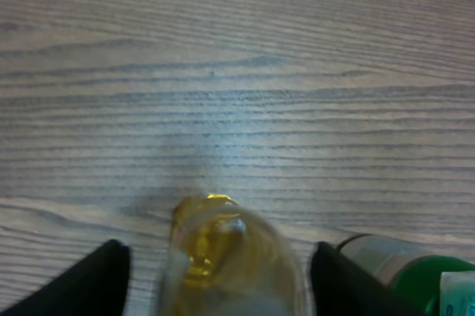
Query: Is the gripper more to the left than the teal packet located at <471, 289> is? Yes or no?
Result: Yes.
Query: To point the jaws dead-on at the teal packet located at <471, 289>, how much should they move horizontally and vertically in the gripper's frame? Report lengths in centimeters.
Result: To center the teal packet located at <471, 289> on the tool axis, the gripper moves 9.9 centimeters to the right and 2.3 centimeters down.
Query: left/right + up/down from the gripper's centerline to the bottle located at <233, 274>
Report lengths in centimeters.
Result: Slide 1.2 centimeters to the right and 8.0 centimeters down.
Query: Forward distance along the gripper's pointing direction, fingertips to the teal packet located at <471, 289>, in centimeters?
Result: Approximately 0.7 centimeters.
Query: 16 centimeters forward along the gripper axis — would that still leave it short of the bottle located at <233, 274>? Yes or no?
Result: No.
